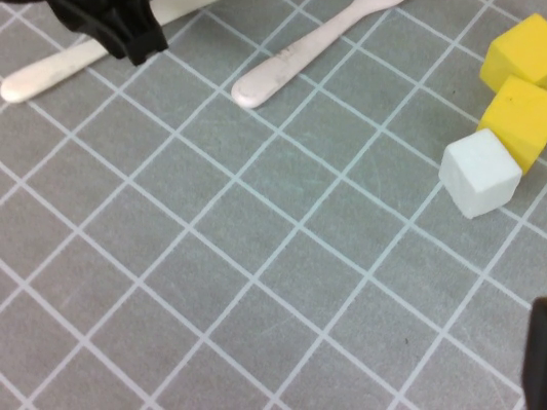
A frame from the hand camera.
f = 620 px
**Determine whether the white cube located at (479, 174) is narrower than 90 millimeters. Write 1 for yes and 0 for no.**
1

